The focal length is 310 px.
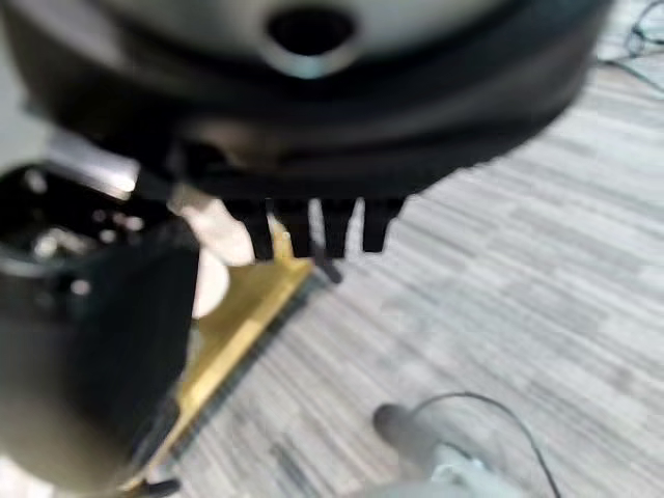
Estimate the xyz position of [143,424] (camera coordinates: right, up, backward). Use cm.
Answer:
(-5.6, -5.0, -9.5)

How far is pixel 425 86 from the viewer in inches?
1.95

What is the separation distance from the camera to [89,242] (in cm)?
7.0

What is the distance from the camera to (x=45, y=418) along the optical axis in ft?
0.254

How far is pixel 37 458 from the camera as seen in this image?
0.084 m

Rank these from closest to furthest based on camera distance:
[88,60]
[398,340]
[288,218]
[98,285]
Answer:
[88,60] < [98,285] < [288,218] < [398,340]

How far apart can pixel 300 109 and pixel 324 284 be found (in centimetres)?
65.4

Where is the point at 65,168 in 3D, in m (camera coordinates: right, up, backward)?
(-0.057, 0.020, -0.067)

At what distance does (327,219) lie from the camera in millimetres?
108

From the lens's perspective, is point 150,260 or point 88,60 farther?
point 150,260

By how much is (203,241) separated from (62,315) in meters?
0.381

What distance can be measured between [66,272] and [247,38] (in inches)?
2.25

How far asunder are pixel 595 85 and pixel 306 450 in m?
0.975

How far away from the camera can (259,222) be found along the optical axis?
10.6cm

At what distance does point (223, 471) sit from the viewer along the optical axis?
2.060 feet

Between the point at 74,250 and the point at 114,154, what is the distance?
0.075ft

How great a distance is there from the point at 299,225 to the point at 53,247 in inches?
2.58

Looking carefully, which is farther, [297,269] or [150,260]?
[297,269]

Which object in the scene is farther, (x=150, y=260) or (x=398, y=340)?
(x=398, y=340)

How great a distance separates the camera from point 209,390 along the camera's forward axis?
582 millimetres

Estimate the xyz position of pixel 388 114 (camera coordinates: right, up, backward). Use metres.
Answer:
(0.010, 0.024, -0.053)

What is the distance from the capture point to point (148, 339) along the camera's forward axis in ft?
0.279

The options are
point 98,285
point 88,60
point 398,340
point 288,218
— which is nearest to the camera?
point 88,60
